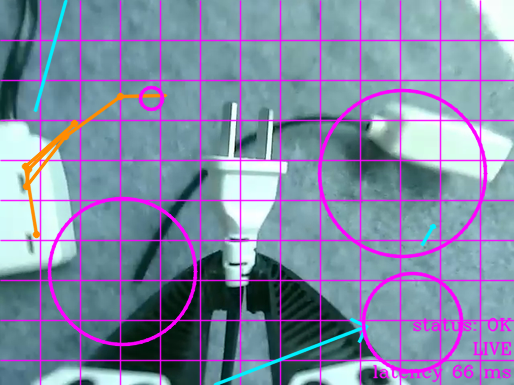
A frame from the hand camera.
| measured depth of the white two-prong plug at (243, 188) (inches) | 4.2 |
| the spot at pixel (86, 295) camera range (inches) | 5.6 |
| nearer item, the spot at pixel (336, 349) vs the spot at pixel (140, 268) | spot at pixel (336, 349) |
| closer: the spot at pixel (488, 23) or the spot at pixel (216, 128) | spot at pixel (216, 128) |
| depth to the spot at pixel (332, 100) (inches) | 6.6 |
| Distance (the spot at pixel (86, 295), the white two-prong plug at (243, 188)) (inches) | 3.3 |
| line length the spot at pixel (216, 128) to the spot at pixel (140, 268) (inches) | 2.6 |
